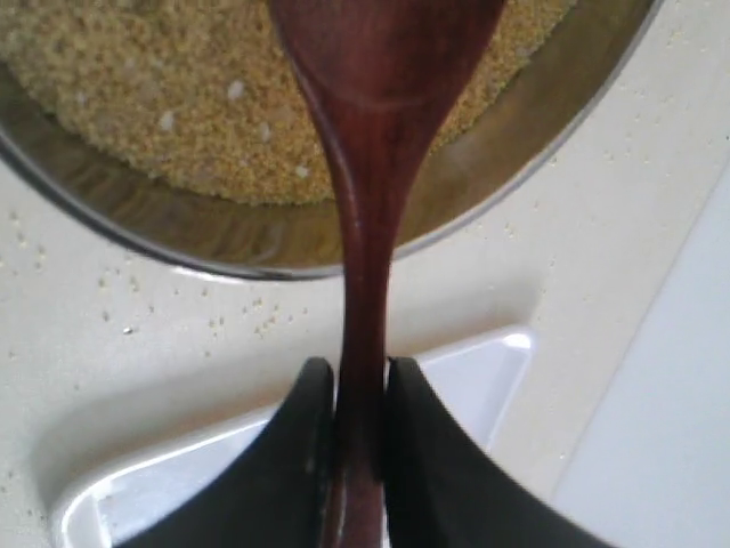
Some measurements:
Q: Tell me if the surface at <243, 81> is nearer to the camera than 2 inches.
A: no
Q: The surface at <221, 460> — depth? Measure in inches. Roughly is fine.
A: 10 inches
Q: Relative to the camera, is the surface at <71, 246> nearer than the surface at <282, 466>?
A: no
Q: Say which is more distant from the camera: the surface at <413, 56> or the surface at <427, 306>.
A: the surface at <427, 306>
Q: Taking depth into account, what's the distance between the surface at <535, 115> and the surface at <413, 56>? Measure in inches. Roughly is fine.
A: 2 inches
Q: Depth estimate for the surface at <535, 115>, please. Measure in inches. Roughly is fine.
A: 5 inches
